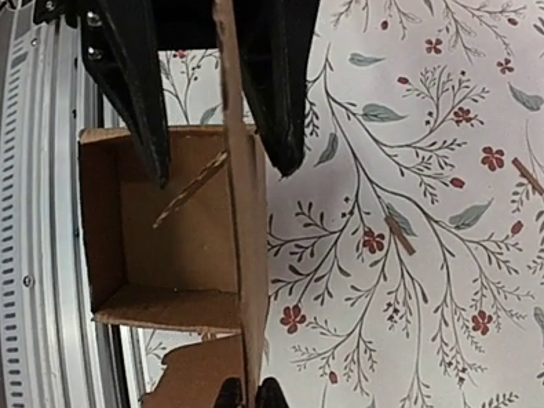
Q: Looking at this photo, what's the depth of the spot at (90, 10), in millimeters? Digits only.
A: 138
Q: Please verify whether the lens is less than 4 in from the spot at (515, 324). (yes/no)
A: No.
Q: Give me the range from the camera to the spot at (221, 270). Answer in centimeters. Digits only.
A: 28.9
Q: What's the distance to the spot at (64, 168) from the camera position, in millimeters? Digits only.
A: 411
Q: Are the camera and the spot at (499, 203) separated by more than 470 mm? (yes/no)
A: No.
